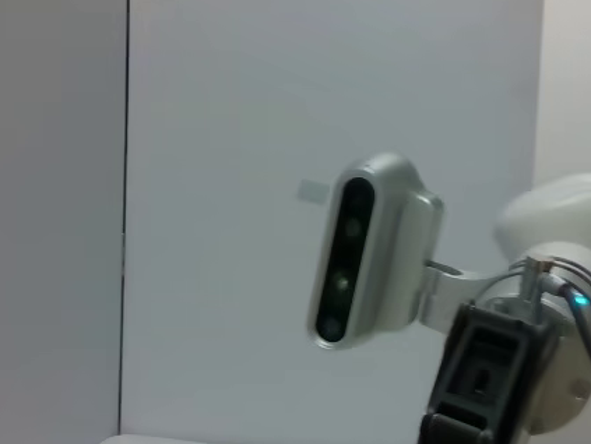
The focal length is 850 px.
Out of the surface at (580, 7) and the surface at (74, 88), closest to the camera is the surface at (74, 88).
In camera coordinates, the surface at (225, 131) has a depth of 891 mm.
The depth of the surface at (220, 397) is 903 mm.
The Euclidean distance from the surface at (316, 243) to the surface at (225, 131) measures 151 mm.
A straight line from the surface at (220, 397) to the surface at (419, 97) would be 373 mm long.
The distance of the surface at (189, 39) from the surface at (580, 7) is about 853 mm.
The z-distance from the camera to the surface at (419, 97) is 841 mm.
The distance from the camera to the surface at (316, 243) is 872 mm.
